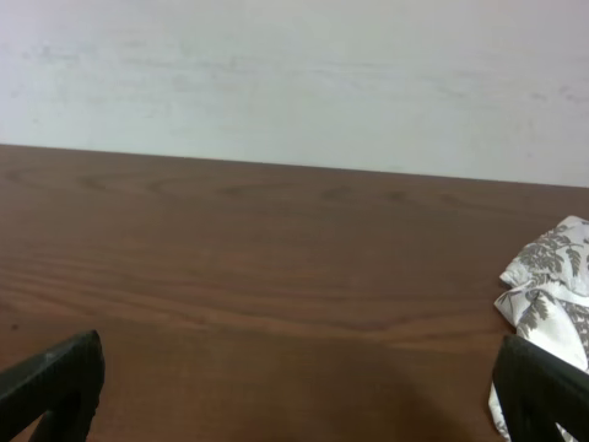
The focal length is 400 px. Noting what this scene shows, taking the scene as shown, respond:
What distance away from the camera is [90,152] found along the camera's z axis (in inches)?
24.82

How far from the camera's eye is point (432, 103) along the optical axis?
562 mm

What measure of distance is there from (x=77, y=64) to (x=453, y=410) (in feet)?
2.069

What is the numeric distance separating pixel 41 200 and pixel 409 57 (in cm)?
51.1

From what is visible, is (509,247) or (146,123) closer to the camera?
(509,247)

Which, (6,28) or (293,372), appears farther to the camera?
(6,28)

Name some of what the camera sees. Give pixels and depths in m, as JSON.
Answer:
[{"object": "pale wall", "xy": [302, 74], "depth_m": 0.555}]

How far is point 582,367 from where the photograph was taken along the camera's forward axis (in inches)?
11.36

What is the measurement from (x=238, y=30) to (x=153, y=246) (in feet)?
1.026

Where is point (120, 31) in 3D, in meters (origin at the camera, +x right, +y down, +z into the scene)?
(-0.239, -0.262, 0.547)

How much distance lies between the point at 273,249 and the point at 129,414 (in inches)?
8.21

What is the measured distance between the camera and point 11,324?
1.048 feet

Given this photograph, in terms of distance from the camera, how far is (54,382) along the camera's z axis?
7.8cm

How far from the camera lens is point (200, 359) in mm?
298

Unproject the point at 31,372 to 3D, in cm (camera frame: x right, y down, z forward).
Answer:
(-4.8, 2.8, 7.2)

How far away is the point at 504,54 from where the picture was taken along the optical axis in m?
0.523

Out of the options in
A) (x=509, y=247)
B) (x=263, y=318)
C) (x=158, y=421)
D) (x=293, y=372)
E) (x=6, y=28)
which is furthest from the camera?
(x=6, y=28)

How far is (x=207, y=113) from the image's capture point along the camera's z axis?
23.37 inches
